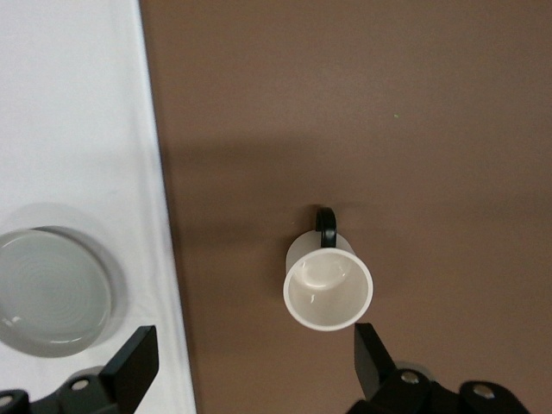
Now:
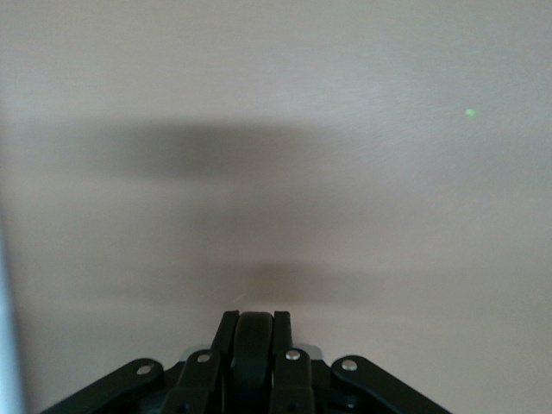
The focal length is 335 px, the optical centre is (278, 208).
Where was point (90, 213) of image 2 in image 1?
[213, 187]
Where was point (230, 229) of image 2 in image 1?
[286, 187]
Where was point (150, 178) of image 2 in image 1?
[243, 165]
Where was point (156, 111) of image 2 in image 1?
[245, 131]
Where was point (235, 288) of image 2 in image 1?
[291, 218]
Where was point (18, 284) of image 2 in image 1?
[176, 230]
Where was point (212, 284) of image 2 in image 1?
[279, 217]
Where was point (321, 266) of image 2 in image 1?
[334, 201]
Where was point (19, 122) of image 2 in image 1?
[176, 145]
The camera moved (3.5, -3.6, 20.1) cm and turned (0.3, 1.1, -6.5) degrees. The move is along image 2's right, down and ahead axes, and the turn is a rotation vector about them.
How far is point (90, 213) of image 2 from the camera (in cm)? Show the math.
Match in image 1: (213, 187)
Lens distortion: small
Without the rotation = (213, 187) rotated by (-0.3, -1.1, 6.5) degrees = (209, 181)
Disparity in x = 209 - 90 = 119 px
Pixels from centre = 209 - 278 = -69 px
Depth = (focal length * move right - pixels from centre * move ahead) / disparity = (335 * 3.5 - (-69) * 20.1) / 119 = (1172.5 - (-1386.9)) / 119 = 2559.4 / 119 = 21.5 cm
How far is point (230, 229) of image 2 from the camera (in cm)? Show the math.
Match in image 1: (286, 187)
Lens distortion: small
Without the rotation = (286, 187) rotated by (-0.3, -1.1, 6.5) degrees = (282, 189)
Disparity in x = 282 - 230 = 52 px
Pixels from centre = 282 - 278 = 4 px
Depth = (focal length * move right - pixels from centre * move ahead) / disparity = (335 * 3.5 - 4 * 20.1) / 52 = (1172.5 - 80.4) / 52 = 1092.1 / 52 = 21.0 cm
